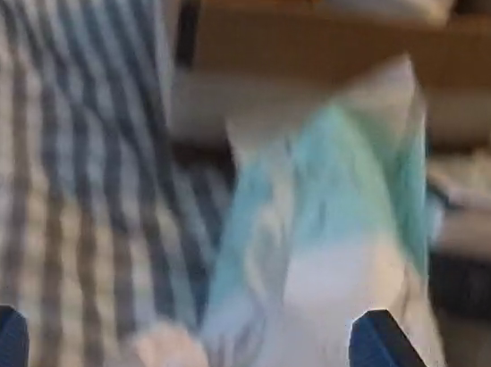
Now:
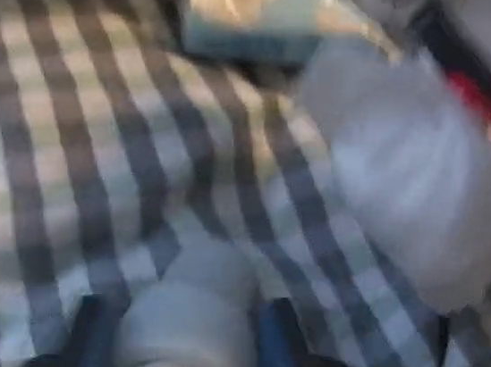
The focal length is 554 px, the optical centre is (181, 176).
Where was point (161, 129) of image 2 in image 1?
hidden
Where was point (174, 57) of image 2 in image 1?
hidden
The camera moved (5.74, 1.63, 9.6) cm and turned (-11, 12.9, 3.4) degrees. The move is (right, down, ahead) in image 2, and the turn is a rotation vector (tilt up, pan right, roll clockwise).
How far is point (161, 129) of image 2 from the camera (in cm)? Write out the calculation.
Match in image 1: hidden, so can't triangulate
Estimated depth ~ 17.0 cm
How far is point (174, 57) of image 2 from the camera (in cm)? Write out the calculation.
Match in image 1: hidden, so can't triangulate
Estimated depth ~ 19.3 cm
